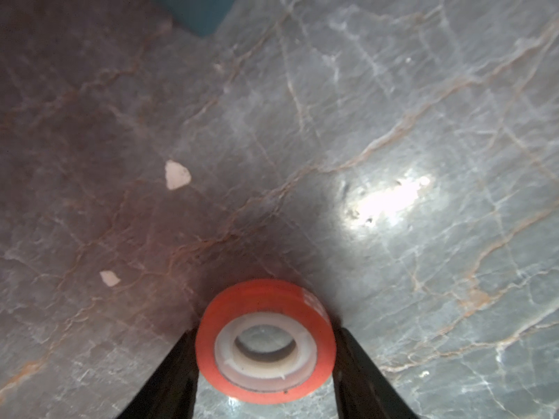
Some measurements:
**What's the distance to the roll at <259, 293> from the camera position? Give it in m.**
About 0.08 m

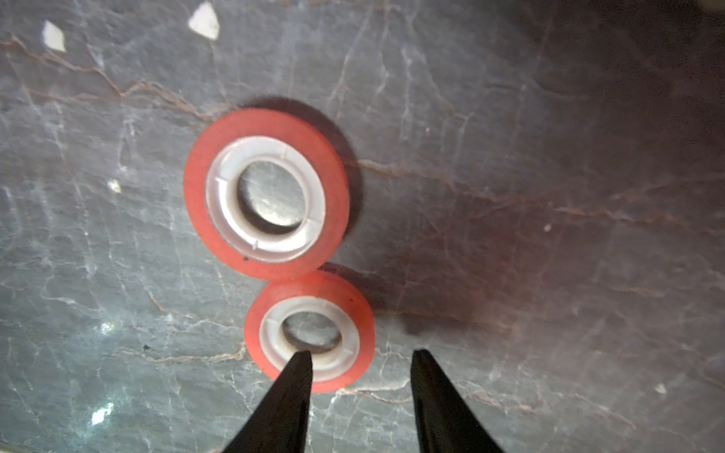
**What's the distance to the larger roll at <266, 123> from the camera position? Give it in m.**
About 0.08 m

